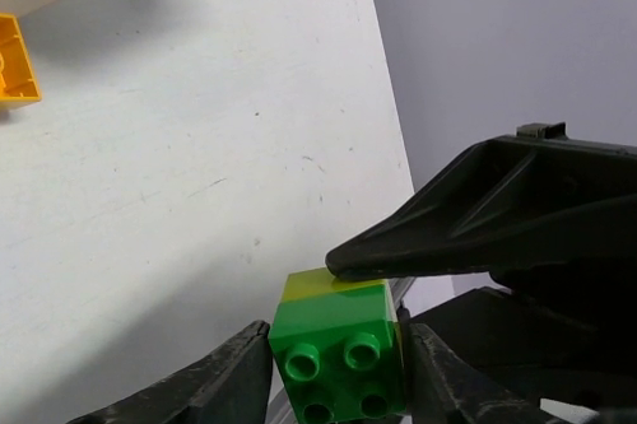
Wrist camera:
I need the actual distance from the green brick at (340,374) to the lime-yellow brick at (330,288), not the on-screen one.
2.8 cm.
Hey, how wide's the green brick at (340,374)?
3.4 cm.
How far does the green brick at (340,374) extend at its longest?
4.9 cm.
